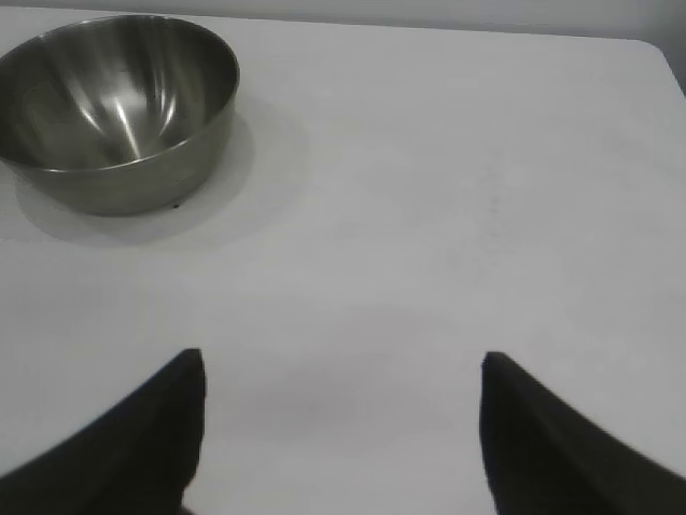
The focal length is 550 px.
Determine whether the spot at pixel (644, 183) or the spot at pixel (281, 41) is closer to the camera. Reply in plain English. Of the two, the spot at pixel (644, 183) and the spot at pixel (281, 41), the one nearest the camera is the spot at pixel (644, 183).
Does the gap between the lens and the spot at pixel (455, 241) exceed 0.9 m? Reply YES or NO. NO.
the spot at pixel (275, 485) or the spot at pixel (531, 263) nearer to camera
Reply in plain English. Comparing how far the spot at pixel (275, 485) and the spot at pixel (531, 263) are from the camera, the nearer is the spot at pixel (275, 485).
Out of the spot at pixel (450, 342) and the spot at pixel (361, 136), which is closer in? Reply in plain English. Measured from the camera, the closer of the spot at pixel (450, 342) and the spot at pixel (361, 136) is the spot at pixel (450, 342).
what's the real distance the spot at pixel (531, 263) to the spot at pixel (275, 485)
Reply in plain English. The vector from the spot at pixel (531, 263) to the spot at pixel (275, 485) has a length of 0.238 m.
